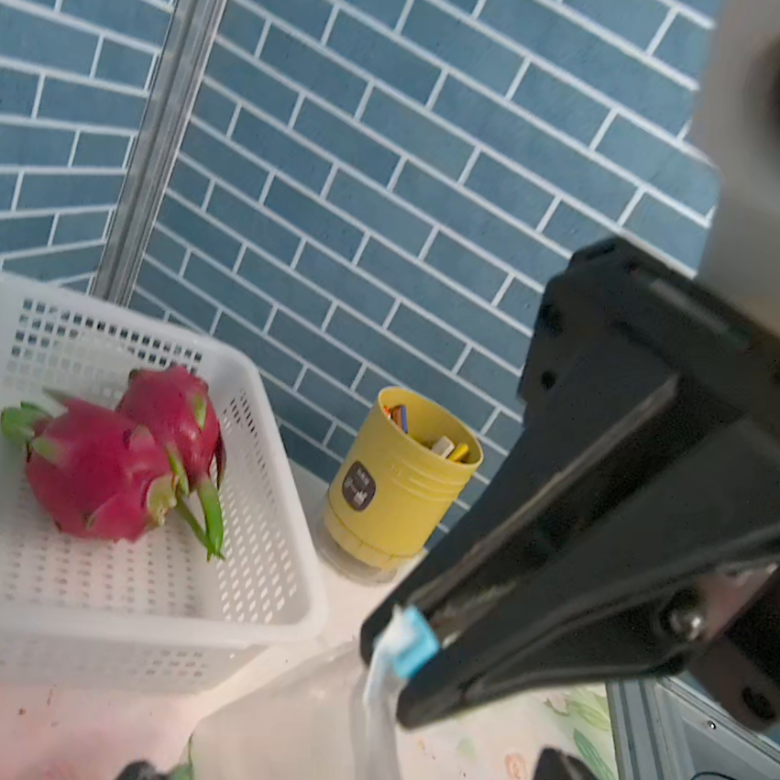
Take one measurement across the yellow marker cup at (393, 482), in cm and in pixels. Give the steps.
True span: about 16.9 cm
Opposite edges: (346, 553), (443, 408)
Span in pixels = sqrt((443 - 346)^2 + (553 - 408)^2) = 174 px
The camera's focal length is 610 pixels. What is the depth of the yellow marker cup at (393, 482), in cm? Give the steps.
Depth = focal length * true span / span in pixels = 610 * 16.9 / 174 = 59.2 cm
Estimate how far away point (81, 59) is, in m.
0.54
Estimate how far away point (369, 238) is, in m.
0.67
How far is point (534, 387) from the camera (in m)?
0.16
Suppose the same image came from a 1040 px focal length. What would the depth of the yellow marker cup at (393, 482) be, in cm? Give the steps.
Depth = focal length * true span / span in pixels = 1040 * 16.9 / 174 = 101.0 cm
